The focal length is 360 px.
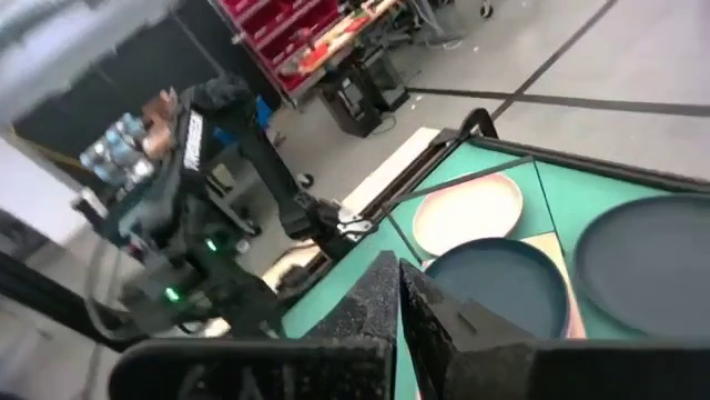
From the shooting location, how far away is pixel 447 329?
0.062 metres

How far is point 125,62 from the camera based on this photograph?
354.5 centimetres

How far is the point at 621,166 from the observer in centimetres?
52.7

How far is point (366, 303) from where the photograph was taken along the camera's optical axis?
0.071 metres

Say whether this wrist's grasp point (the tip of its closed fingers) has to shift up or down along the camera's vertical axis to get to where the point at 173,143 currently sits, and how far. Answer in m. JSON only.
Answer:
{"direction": "up", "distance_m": 0.103}

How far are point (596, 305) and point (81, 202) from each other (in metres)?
2.726

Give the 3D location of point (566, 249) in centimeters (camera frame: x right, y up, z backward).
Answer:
(29.5, -6.6, -50.2)

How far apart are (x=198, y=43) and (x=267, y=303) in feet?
13.363

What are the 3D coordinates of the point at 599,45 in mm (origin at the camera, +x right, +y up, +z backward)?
(1477, 955, -2156)

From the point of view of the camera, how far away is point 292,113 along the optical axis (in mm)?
4491

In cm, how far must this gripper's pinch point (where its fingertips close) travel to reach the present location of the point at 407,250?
55.6

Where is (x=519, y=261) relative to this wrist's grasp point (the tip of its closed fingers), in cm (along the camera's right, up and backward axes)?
(19.2, -5.5, -33.4)

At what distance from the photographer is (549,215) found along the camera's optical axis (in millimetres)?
554

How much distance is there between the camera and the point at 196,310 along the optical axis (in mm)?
415

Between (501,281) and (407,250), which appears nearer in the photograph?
(501,281)

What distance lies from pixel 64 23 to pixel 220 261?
13.876ft

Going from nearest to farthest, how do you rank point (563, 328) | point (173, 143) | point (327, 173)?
point (563, 328) → point (173, 143) → point (327, 173)

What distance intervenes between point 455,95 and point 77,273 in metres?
4.343

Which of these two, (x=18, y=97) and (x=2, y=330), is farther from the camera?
(x=2, y=330)

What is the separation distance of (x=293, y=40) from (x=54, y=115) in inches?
95.98

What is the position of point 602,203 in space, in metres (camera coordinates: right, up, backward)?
(0.358, -0.002, -0.517)

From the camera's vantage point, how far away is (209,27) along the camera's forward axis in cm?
375.5

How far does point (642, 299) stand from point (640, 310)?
0.60 inches

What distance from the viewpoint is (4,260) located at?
47.0 cm

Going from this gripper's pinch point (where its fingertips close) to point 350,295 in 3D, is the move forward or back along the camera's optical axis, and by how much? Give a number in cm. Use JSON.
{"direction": "back", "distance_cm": 3.3}

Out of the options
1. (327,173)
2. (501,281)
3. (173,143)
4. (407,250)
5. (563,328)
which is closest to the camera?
(563,328)

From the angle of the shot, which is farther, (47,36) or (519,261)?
(47,36)
